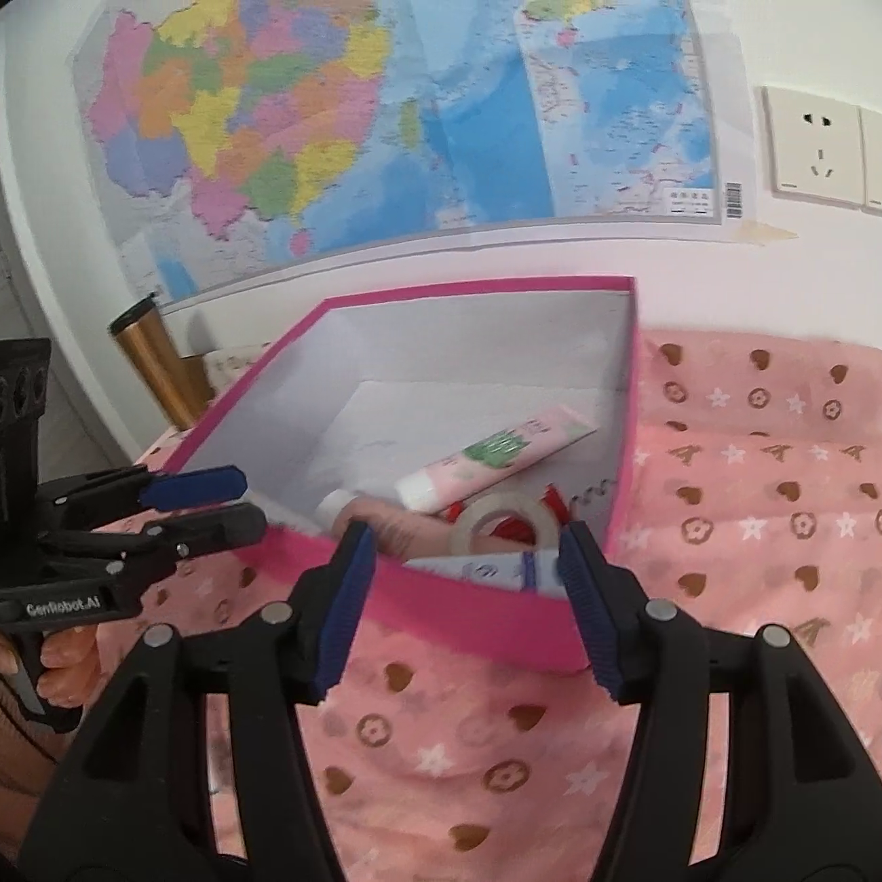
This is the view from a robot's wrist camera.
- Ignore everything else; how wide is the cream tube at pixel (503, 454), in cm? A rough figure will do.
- 3cm
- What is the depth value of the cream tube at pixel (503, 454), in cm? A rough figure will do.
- 28cm
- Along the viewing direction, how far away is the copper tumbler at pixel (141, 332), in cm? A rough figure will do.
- 41cm
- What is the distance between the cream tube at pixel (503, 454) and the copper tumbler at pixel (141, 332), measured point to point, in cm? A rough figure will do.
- 49cm
